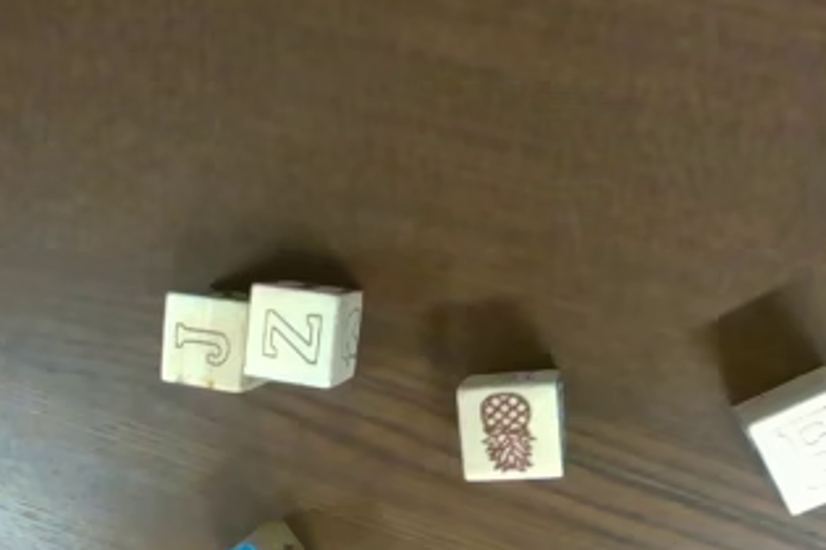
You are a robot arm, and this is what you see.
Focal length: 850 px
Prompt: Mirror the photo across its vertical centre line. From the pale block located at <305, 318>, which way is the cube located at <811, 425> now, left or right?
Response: left

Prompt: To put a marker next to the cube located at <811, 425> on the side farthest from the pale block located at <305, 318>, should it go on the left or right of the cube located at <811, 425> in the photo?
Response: right

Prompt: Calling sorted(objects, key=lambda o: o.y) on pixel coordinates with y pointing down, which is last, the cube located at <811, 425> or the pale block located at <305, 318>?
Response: the cube

